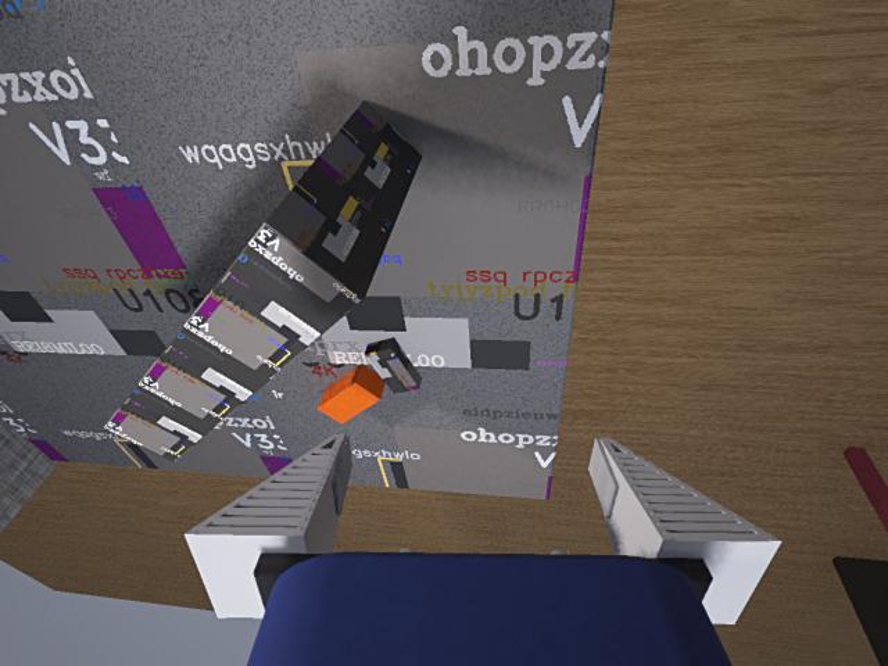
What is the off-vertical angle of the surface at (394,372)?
90 degrees.
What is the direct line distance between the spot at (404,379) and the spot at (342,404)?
72 mm.
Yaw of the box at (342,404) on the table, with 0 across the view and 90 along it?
46 degrees.
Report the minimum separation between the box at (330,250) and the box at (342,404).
95 mm.
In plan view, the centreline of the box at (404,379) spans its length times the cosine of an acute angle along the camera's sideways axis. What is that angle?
65 degrees.
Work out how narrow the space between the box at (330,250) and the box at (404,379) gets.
83 mm.
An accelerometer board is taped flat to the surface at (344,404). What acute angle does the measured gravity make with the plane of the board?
90 degrees.
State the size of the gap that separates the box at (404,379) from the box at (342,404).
8 mm.
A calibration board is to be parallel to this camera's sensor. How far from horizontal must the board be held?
44 degrees.
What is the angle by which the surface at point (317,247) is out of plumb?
0 degrees.
